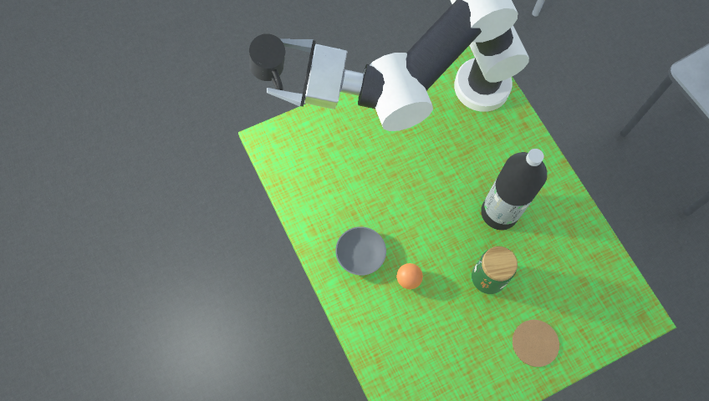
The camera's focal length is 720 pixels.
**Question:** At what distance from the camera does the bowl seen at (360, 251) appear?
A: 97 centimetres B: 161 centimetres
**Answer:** B

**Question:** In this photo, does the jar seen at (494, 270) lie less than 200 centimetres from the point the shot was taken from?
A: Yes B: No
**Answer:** A

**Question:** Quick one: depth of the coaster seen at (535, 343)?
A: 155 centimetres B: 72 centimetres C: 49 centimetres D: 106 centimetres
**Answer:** A

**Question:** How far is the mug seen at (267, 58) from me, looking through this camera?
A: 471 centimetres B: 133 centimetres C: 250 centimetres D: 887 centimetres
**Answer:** B

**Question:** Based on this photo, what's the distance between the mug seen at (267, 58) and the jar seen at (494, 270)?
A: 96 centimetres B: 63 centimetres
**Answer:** B

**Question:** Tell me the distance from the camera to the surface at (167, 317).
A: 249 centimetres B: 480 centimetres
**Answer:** A

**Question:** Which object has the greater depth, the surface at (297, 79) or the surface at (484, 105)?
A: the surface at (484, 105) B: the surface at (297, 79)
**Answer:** B

